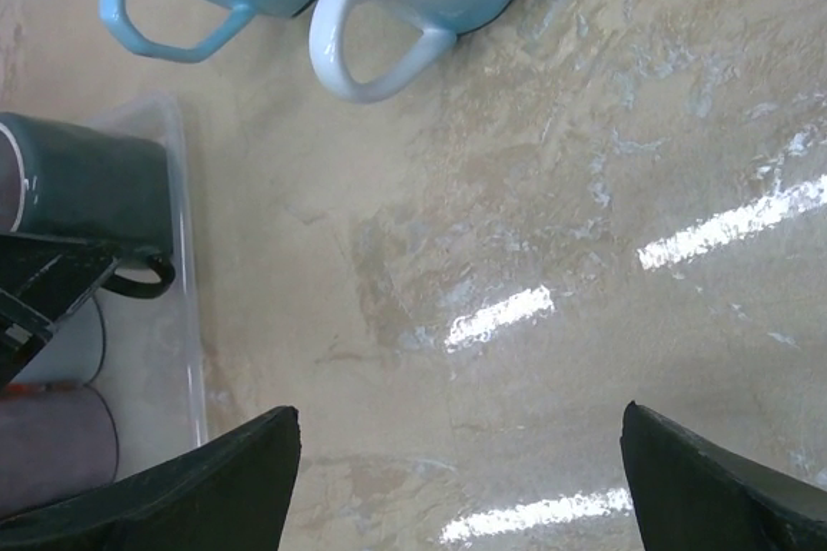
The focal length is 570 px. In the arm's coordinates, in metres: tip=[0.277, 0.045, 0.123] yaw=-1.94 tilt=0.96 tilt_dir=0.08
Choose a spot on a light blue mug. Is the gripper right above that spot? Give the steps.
Light blue mug: at (444, 17)
Spot straight below the gripper: (595, 379)
Gap right in the image ≈ -0.056 m
Gap up in the image ≈ 0.153 m
Image right, in the arm's axes = (cos(yaw), sin(yaw)) = (cos(-1.94), sin(-1.94)) = (-0.361, -0.933)
Image up, in the arm's axes = (-sin(yaw), cos(yaw)) = (0.933, -0.361)
Move = gap right × image right + gap up × image up = -0.056 × (-0.361, -0.933) + 0.153 × (0.933, -0.361) = (0.163, -0.003) m
Goal = tip + move = (0.277, 0.045) + (0.163, -0.003) = (0.440, 0.042) m
Distance to move = √(0.163² + (-0.003)²) = 0.163 m
Lined up (within 0.02 m)? 0.163 ≥ 0.02, so no
